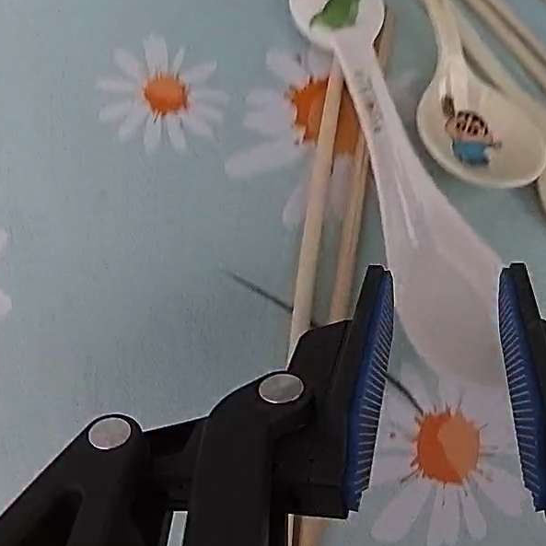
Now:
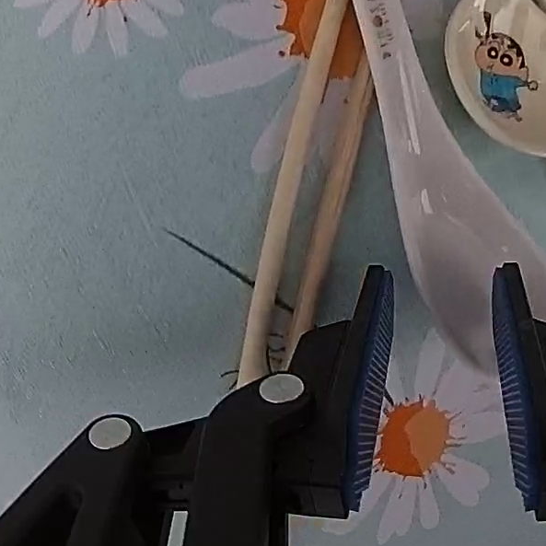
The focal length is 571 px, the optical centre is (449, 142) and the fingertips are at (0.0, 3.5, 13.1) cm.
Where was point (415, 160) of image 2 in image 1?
[403, 205]
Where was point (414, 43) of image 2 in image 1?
[400, 119]
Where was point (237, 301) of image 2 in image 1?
[280, 324]
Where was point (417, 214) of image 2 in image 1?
[405, 246]
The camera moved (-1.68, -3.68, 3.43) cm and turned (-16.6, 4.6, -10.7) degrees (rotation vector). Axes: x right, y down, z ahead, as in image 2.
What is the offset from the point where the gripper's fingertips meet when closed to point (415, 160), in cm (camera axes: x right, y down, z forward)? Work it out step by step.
Match in image 1: (403, 205)
Lens distortion: small
With the camera's turn undone = (403, 205) rotated by (16.6, -4.6, 10.7) degrees = (360, 25)
Parallax in y = 25 - 160 = -135 px
Pixels from centre = 25 - 142 = -117 px
Depth = (focal length * move down - pixels from centre * move ahead) / parallax = (571 * (-3.68) - (-117) * 3.43) / (-135) = (-2101.28 - (-401.31)) / (-135) = -1699.97 / (-135) = 12.6 cm
Right of the camera = (x - centre x) * depth / focal length = (415 - 449) * 12.6 / 571 = -0.8 cm
Down from the camera = (y - centre y) * depth / focal length = (160 - 142) * 12.6 / 571 = 0.4 cm
Offset = (right, down, depth) - fingertips = (-0.8, 0.4, 12.6) - (0.0, 3.5, 13.1) = (-0.8, -3.1, -0.5) cm
Would closing now pinch that exact spot? no
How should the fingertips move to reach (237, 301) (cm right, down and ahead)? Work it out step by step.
Match in image 1: (280, 324)
Lens distortion: large, but it has little effect on this depth
With the camera's turn undone = (280, 324) rotated by (16.6, -4.6, 10.7) degrees = (221, 118)
Parallax in y = 118 - 301 = -183 px
Pixels from centre = 118 - 142 = -24 px
Depth = (focal length * move down - pixels from centre * move ahead) / parallax = (571 * (-3.68) - (-24) * 3.43) / (-183) = (-2101.28 - (-82.32)) / (-183) = -2018.96 / (-183) = 11.0 cm
Right of the camera ≈ -4.4 cm
Down from the camera ≈ 3.3 cm
Offset = (right, down, depth) - fingertips = (-4.4, 3.3, 11.0) - (0.0, 3.5, 13.1) = (-4.4, -0.2, -2.1) cm
Would closing now pinch that exact spot? maybe
